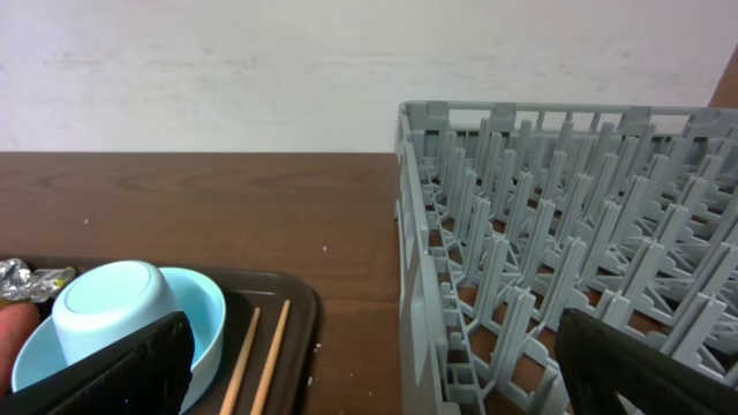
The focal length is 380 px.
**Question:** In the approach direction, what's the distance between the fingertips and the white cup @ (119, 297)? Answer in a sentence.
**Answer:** In the gripper's forward direction, the gap from the tips to the white cup @ (119, 297) measures 9.8 cm.

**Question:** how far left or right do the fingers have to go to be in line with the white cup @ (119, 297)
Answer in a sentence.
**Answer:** Seen from the wrist camera, the white cup @ (119, 297) is offset from the fingertips by 14.1 cm to the left.

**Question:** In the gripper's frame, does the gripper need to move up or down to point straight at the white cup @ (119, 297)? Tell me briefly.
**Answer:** You'd move down.

